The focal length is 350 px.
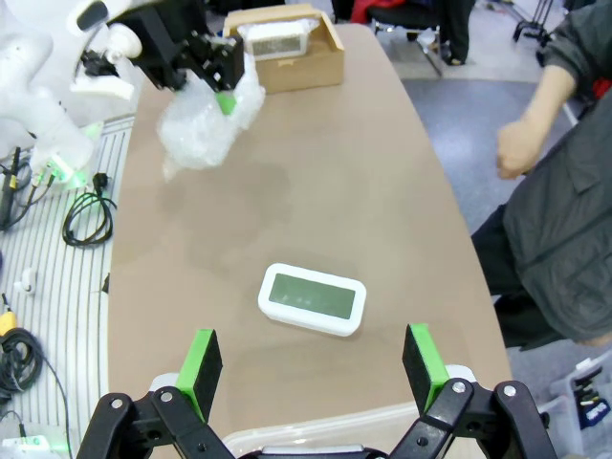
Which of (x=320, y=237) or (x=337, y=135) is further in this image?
(x=337, y=135)

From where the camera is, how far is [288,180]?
587mm

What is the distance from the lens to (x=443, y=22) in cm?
190.1

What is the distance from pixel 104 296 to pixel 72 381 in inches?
7.84

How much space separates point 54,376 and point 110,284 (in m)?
0.31

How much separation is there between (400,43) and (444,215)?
7.517 ft

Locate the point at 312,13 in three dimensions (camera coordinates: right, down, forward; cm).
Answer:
(1.4, -52.7, 70.6)

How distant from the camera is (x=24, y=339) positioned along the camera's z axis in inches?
22.04

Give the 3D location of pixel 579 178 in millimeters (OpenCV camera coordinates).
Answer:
(420, -90, 412)

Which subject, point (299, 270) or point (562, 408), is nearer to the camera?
point (299, 270)

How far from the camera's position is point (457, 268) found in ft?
1.65

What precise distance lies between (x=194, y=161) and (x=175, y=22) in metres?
0.16

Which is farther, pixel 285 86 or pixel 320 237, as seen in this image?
pixel 285 86

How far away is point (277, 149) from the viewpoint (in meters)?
0.62

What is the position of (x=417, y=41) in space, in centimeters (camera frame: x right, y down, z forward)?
(85.9, -150.8, 230.0)

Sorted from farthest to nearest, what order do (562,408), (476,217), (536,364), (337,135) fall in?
(476,217) → (536,364) → (562,408) → (337,135)

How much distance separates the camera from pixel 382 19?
1743 mm

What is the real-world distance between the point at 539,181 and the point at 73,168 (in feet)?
3.51

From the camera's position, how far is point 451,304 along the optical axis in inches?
18.76

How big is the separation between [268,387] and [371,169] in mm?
392

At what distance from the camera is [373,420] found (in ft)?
1.34

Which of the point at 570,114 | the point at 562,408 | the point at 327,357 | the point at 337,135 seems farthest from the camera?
the point at 570,114

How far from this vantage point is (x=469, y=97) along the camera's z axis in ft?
6.57
